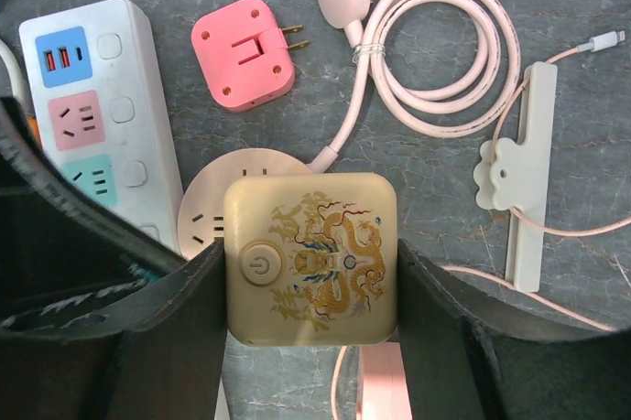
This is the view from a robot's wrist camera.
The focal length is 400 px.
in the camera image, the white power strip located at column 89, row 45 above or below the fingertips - above
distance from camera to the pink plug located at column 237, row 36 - 25.8 centimeters
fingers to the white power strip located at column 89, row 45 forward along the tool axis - 15.5 centimeters
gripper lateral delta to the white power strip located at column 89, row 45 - 14.5 centimeters left
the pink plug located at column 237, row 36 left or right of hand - left
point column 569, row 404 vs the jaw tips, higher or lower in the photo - lower
